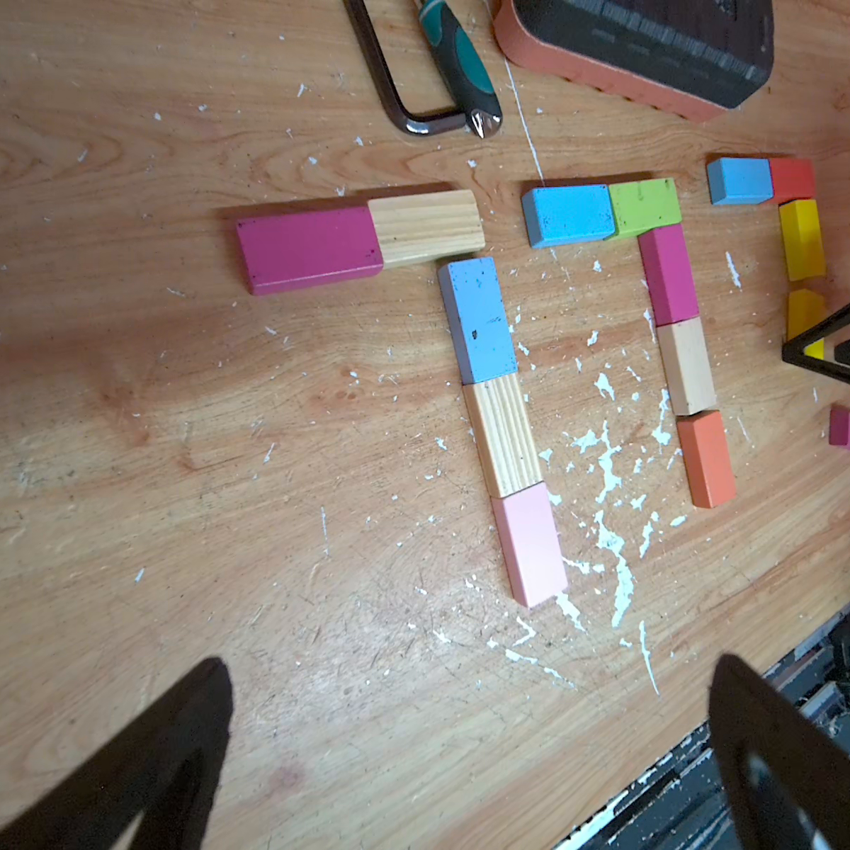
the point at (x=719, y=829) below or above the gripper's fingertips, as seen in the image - Below.
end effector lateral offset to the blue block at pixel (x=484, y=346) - 8 millimetres right.
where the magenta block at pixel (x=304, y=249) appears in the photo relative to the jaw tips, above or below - Above.
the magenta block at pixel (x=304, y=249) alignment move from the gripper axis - 74 millimetres left, 52 millimetres up.
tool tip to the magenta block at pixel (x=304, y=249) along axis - 159 millimetres.
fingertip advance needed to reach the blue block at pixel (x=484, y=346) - 179 millimetres.
